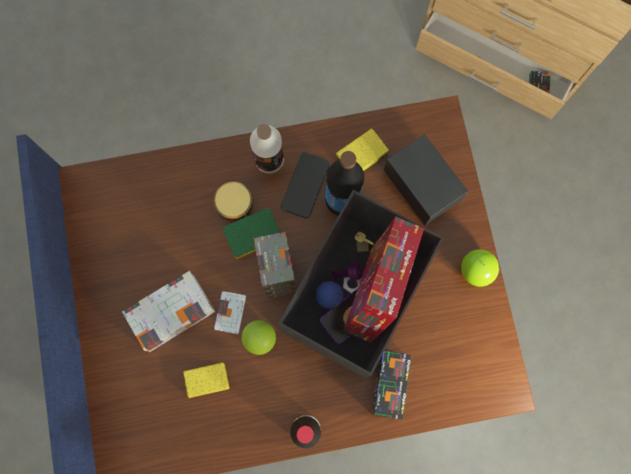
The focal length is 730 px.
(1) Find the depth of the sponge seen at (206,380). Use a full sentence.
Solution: The distance from the camera to the sponge seen at (206,380) is 1.55 meters.
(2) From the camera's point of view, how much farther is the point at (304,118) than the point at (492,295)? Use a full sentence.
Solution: The point at (304,118) is farther from the camera than the point at (492,295) by 1.05 meters.
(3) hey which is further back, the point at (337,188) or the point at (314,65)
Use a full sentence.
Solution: Of the point at (337,188) and the point at (314,65), the camera is farther from the point at (314,65).
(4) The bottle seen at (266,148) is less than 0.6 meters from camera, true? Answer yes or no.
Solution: No
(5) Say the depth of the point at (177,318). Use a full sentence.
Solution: The scene depth at the point at (177,318) is 1.55 meters.
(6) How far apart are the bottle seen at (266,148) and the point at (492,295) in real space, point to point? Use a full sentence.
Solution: The real-world distance between the bottle seen at (266,148) and the point at (492,295) is approximately 0.59 meters.
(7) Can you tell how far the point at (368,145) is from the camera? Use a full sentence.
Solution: The scene depth at the point at (368,145) is 1.67 meters.
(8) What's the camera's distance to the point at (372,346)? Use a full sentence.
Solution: The point at (372,346) has a depth from the camera of 1.60 meters.
